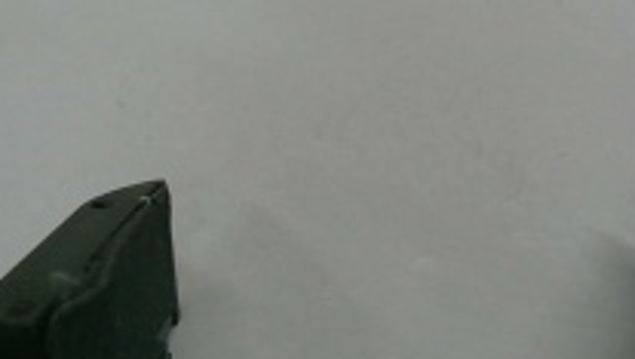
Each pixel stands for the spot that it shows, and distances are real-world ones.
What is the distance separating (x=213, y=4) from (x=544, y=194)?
7.6 cm

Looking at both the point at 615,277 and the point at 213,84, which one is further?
the point at 213,84

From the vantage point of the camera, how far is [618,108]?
122mm

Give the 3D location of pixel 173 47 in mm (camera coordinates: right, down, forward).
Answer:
(-28, -26, 135)

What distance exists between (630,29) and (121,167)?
0.337ft

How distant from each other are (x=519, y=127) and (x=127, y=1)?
8.4 centimetres

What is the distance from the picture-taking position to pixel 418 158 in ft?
0.391

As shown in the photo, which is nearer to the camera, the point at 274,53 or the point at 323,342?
the point at 323,342

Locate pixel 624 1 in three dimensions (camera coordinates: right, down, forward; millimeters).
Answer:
(64, -37, 133)

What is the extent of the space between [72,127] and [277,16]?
4.5 centimetres

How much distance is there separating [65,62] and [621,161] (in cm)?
10.8

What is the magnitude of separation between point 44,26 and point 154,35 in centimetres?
2.3

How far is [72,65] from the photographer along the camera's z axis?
5.29 inches

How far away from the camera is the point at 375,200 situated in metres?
0.116

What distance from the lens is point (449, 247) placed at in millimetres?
112

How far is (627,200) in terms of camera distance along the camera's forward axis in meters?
0.114

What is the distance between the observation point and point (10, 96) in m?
0.132

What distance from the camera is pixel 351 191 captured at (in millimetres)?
117

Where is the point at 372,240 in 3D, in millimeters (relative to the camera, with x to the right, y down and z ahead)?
(10, 10, 113)

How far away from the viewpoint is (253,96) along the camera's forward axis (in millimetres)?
128

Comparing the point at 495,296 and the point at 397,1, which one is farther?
the point at 397,1
